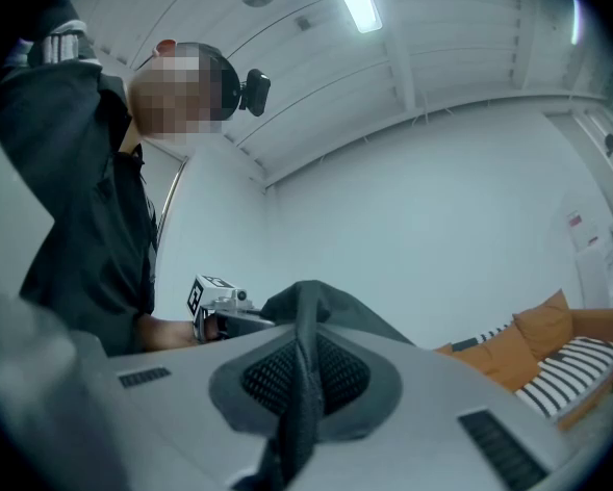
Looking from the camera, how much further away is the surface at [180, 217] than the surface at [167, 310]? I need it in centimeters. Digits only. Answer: 24
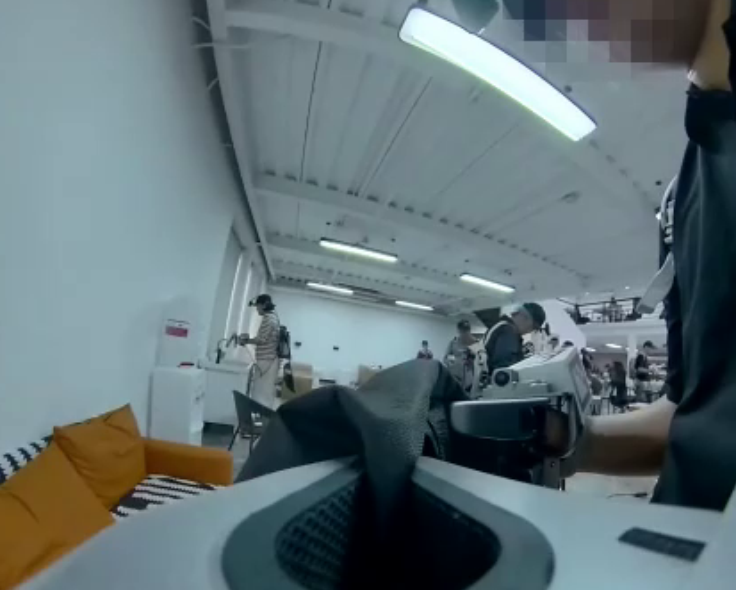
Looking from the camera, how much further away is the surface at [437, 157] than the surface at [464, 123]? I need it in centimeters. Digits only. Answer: 42
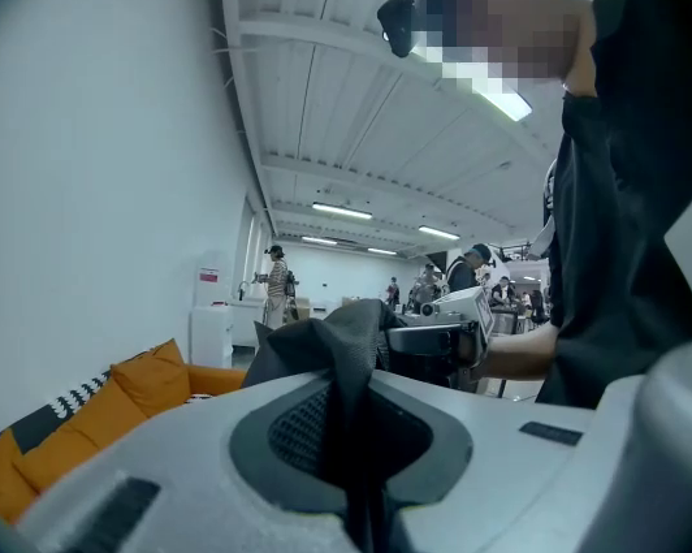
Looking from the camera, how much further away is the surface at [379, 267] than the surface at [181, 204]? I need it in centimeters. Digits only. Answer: 373
